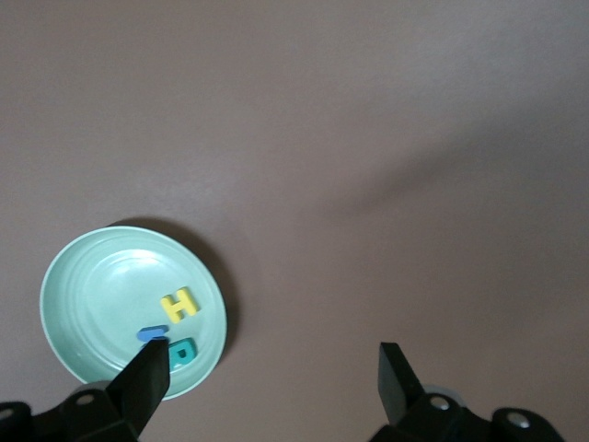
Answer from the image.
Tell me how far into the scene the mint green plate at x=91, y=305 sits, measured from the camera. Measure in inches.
~15.6 inches
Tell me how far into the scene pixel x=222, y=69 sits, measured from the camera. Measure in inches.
~13.6 inches
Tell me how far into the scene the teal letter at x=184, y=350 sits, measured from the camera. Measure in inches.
~15.9 inches
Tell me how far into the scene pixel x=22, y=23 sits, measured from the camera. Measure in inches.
~13.6 inches
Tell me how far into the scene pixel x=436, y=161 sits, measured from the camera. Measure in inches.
~13.8 inches
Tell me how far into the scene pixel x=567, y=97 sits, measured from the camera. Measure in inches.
~13.2 inches
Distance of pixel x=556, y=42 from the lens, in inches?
~12.8 inches
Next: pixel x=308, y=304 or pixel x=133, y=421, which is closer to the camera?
pixel x=133, y=421
